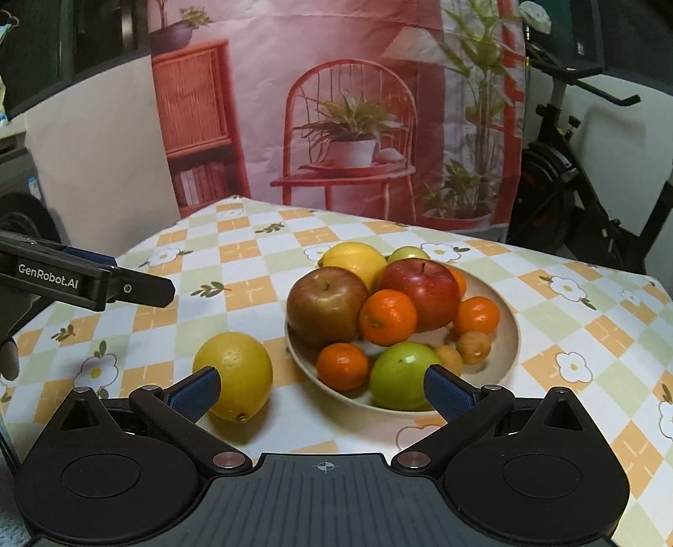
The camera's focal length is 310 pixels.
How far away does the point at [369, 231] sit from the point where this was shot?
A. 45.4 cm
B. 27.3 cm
A.
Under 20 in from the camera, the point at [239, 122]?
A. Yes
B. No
B.
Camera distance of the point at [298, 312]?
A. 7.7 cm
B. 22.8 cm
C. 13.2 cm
B.
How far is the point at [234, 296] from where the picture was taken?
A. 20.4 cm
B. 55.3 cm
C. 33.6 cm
C.
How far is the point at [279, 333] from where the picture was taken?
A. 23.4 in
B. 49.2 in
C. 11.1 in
C.
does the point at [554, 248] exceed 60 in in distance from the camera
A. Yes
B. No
B.
